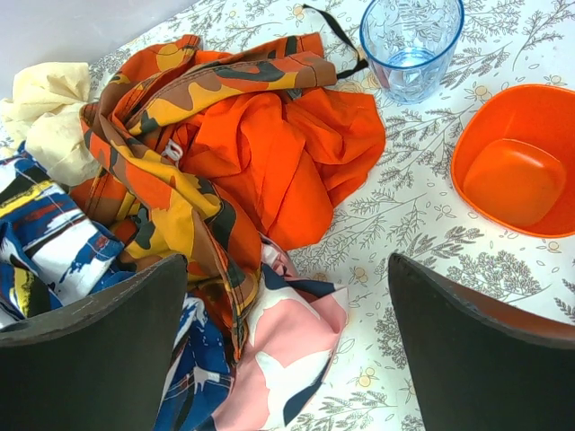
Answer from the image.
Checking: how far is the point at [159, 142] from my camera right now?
The camera is 14.9 inches from the point at [159, 142].
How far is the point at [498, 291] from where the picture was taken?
Somewhere near 12.6 inches.
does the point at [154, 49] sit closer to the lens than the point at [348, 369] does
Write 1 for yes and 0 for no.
0
